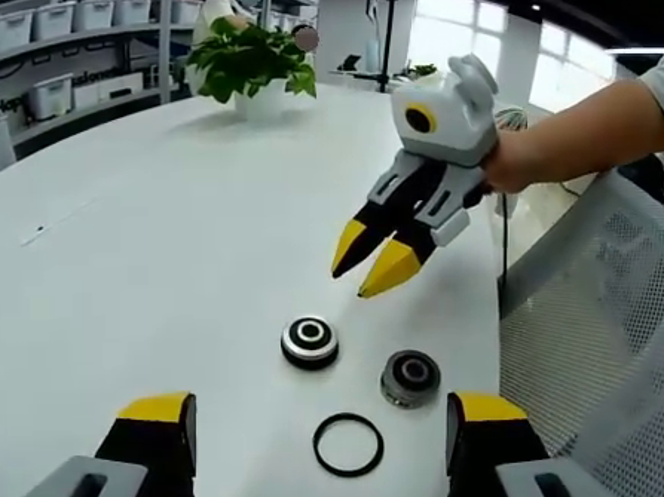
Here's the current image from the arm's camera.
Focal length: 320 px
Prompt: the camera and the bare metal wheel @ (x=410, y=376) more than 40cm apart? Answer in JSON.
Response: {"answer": false}

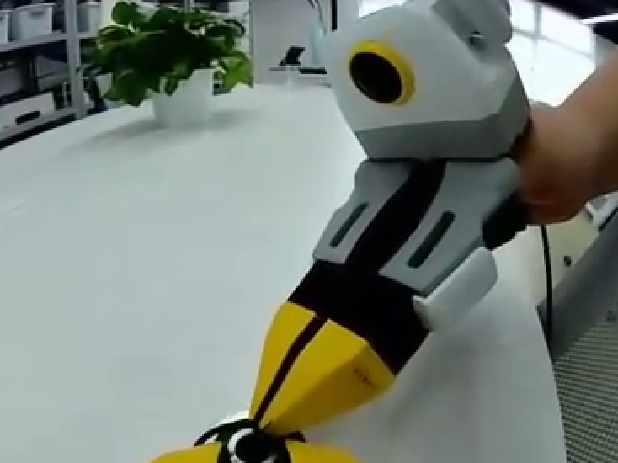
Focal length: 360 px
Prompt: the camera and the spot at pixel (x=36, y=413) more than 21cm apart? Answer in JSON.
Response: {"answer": false}

